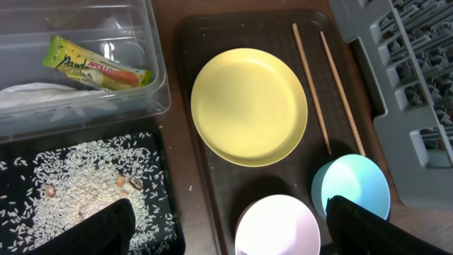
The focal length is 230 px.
[request] Check this for me: is the round yellow-green plate seen at (249,102) narrower than 10 cm?
Options: Yes | No
[reply] No
[request] Please state how far the light blue bowl seen at (350,177) has to travel left/right, up/down and forward/back, in directions relative to the camera, to get to the round yellow-green plate seen at (249,102).
Options: 16.8 cm to the right; 12.3 cm up; 1.3 cm back | 16.8 cm to the left; 12.3 cm up; 1.3 cm back | 16.8 cm to the left; 12.3 cm down; 1.3 cm back | 16.8 cm to the right; 12.3 cm down; 1.3 cm back
[reply] 16.8 cm to the left; 12.3 cm up; 1.3 cm back
